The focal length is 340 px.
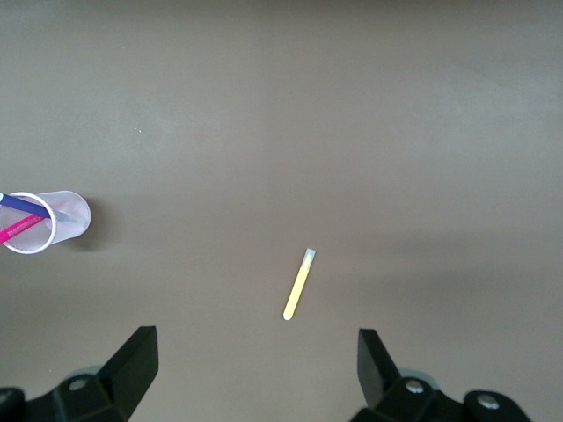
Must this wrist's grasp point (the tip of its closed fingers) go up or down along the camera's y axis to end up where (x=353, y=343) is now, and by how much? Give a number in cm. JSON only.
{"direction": "down", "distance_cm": 17.7}

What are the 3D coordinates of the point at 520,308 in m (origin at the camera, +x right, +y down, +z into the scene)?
(0.422, 0.171, 0.601)

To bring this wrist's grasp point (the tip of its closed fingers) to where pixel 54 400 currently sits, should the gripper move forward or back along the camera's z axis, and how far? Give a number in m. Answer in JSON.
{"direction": "back", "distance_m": 0.063}

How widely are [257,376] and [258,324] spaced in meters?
0.101

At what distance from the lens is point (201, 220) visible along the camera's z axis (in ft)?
1.930

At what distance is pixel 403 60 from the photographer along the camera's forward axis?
0.553 meters

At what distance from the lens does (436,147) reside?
1.866 feet

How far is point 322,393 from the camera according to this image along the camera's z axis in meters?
0.626

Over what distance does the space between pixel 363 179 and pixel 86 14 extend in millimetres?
530

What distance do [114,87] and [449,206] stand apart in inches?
23.62

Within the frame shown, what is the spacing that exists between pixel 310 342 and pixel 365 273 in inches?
6.30

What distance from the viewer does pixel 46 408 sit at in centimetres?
10.1

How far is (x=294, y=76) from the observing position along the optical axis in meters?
0.558

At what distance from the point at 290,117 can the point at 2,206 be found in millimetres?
455

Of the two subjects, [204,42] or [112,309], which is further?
[112,309]

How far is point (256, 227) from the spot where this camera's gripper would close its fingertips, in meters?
0.428

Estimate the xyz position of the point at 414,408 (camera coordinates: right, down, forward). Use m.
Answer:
(0.037, 0.056, 0.095)

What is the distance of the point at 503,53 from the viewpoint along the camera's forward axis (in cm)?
54.9

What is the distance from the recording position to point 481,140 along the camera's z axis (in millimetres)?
567

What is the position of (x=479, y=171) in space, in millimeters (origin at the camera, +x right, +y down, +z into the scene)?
(333, -69, 573)

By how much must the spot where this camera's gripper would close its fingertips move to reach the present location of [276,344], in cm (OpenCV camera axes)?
(-0.2, 17.9, 45.1)

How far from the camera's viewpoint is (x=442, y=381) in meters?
0.620

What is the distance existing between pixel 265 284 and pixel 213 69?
1.230 feet

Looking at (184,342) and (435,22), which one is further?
(184,342)

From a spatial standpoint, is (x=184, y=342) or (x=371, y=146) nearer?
(x=371, y=146)
